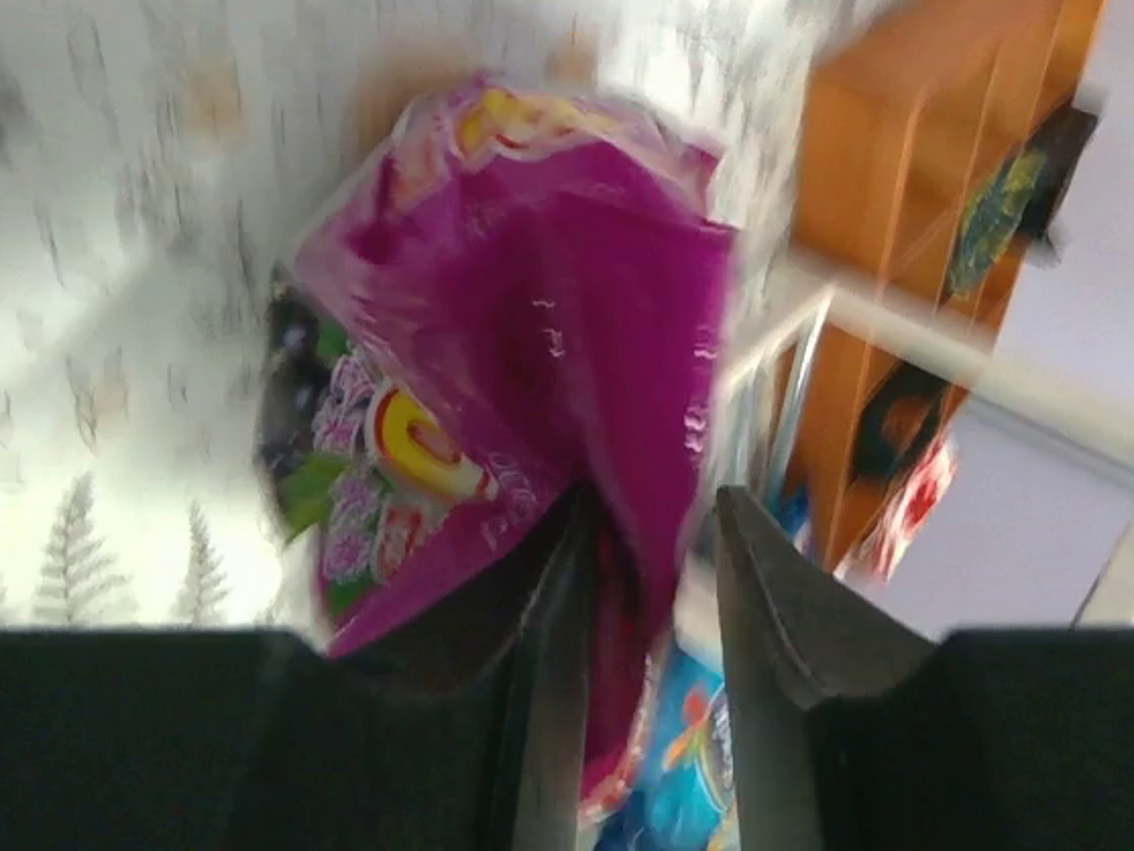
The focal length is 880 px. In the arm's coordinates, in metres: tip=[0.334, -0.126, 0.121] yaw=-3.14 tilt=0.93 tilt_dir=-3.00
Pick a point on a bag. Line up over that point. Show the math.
Bag: pixel (507, 286)
Spot straight below the gripper: (272, 248)
Offset right in the picture ≈ -0.006 m, ignoring height (the point only appears right of the landing spot because of the viewpoint)
Offset up in the picture ≈ 0.034 m, ignoring height (the point only appears below the landing spot because of the viewpoint)
Picture right, in the arm's axes = (cos(yaw), sin(yaw)) = (cos(-3.14), sin(-3.14)) = (-1.000, -0.002)
Picture up, in the arm's axes = (-sin(yaw), cos(yaw)) = (0.002, -1.000)
Move = offset right * picture right + offset up * picture up = -0.006 * (-1.000, -0.002) + 0.034 * (0.002, -1.000) = (0.006, -0.034) m
Target = tip + move = (0.334, -0.126) + (0.006, -0.034) = (0.340, -0.160) m
Length of the move = sqrt(0.006^2 + (-0.034)^2) = 0.035 m
Lined up to begin with (within 0.02 m)? 0.035 >= 0.02, so no
